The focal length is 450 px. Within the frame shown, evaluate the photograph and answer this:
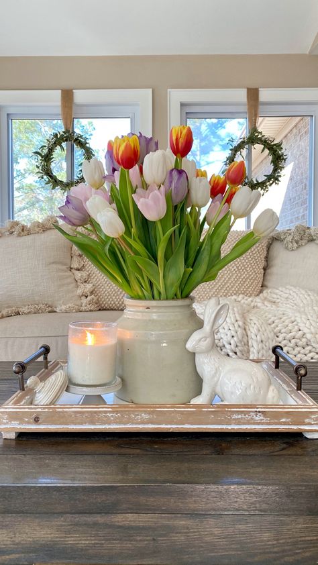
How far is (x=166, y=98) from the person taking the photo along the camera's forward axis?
11.7 feet

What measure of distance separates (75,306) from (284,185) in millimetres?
2407

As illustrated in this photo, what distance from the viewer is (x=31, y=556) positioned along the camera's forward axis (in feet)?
1.53

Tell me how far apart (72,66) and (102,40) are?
32cm

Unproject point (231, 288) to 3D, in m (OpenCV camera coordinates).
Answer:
(0.34, 0.03, 2.09)

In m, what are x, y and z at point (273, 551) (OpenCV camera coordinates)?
(0.12, 0.28, 0.46)

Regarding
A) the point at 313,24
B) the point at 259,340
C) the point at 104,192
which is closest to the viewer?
the point at 104,192

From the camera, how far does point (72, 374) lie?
2.35 ft

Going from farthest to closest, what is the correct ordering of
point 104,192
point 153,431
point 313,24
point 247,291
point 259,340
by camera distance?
point 313,24 > point 247,291 > point 259,340 > point 104,192 > point 153,431

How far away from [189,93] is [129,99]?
48 centimetres

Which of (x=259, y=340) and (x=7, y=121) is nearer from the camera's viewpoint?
(x=259, y=340)

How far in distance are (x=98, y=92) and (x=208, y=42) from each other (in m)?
0.92

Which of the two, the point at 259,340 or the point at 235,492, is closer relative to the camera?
the point at 235,492

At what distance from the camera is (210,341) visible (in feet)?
2.18

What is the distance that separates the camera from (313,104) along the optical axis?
3.62 metres

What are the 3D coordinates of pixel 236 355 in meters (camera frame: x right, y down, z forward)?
(0.27, 0.25, 1.55)

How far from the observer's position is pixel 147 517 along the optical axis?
48 centimetres

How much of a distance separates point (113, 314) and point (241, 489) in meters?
1.55

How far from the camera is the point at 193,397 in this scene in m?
0.69

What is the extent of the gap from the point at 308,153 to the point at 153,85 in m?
1.37

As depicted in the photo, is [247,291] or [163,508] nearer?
[163,508]

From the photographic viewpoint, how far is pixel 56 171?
12.1 ft

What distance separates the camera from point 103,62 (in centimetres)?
354
